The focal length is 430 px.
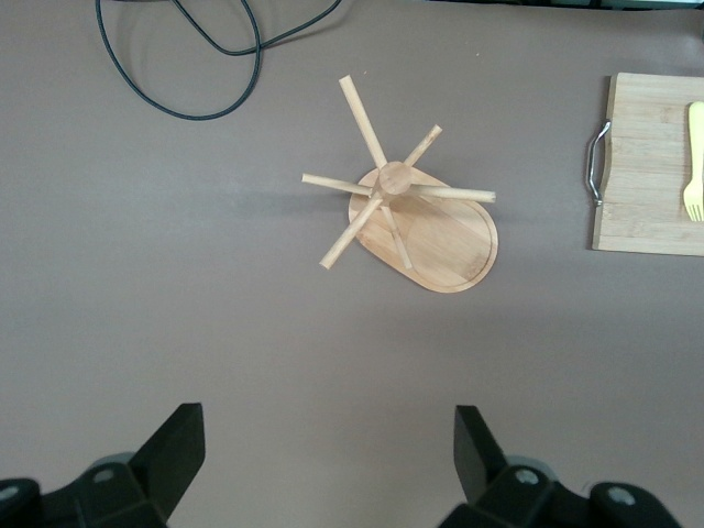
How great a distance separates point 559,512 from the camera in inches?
3.87

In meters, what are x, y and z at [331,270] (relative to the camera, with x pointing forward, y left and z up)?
(0.604, 0.034, -0.002)

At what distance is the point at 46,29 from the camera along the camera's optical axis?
1.875ft

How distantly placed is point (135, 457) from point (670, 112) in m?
0.71

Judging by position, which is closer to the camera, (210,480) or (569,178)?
(569,178)

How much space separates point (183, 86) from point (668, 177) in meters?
0.68

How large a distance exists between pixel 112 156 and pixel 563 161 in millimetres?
628

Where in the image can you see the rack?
(400,210)

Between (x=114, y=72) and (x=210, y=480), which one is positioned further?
(x=210, y=480)

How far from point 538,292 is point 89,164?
2.155ft

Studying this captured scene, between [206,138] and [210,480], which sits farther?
[210,480]

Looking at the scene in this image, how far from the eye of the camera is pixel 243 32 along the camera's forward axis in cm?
57.3

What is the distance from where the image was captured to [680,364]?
0.62m

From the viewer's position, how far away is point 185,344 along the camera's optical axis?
2.010 feet

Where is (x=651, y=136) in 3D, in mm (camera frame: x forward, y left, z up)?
(574, -402, 179)

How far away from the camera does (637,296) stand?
609 mm

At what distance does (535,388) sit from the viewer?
62.2 centimetres

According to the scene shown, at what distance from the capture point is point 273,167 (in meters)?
0.59
